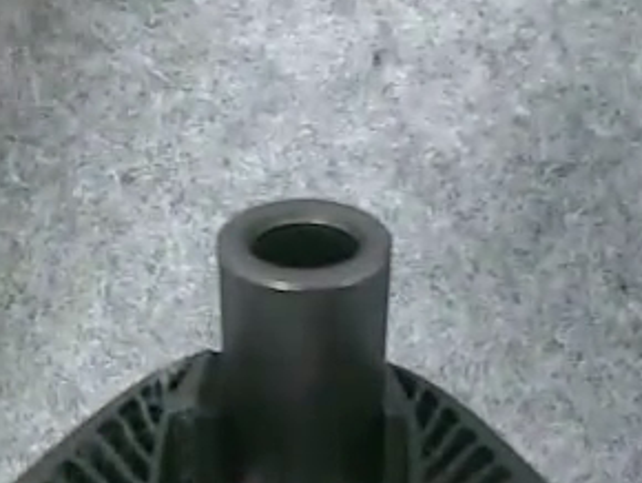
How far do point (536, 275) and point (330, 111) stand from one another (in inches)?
2.60

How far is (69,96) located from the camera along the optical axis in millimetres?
268

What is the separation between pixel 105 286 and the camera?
25.2 cm

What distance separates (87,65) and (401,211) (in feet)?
0.313

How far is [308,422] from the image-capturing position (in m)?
0.115

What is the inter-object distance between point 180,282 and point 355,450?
0.442 ft

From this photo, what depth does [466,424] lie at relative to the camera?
114mm

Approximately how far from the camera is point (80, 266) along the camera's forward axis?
0.255 m

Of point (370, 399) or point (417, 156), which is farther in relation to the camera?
point (417, 156)

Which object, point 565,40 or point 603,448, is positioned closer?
point 603,448

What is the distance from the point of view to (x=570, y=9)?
0.245 meters

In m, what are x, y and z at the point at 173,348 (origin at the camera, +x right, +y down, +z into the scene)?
(-0.036, 0.026, 0.244)

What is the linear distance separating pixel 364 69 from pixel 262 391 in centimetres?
15.2

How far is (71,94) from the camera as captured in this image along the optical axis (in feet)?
0.878

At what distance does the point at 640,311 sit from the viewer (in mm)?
223

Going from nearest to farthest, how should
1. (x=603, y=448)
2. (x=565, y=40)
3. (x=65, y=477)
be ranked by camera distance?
(x=65, y=477) → (x=603, y=448) → (x=565, y=40)

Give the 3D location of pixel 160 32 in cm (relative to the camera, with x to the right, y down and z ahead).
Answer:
(-4.3, -5.6, 26.7)
